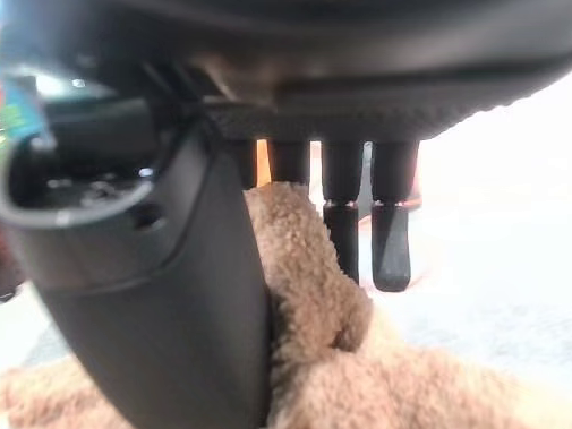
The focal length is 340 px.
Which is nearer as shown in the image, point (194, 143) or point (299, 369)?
point (194, 143)

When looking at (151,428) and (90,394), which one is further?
(90,394)

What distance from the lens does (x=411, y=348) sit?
0.078m

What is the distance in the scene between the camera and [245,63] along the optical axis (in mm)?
51

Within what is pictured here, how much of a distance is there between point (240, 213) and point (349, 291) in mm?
39

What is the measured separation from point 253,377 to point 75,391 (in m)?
0.061

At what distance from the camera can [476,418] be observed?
0.228 feet

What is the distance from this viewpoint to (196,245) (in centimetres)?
5.0

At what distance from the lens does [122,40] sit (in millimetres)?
48

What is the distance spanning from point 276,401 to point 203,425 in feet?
0.051

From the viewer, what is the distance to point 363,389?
72mm

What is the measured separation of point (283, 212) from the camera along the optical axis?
91 mm

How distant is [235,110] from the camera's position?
0.064 m

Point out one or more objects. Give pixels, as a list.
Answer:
- cloth (404,418)

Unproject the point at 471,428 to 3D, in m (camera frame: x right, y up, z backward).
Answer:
(0.040, -0.046, -0.069)

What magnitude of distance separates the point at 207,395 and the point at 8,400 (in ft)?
0.229

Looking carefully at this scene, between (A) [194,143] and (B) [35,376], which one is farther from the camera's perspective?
(B) [35,376]

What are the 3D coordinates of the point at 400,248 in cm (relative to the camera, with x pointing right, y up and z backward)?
(4.1, -1.2, -11.7)
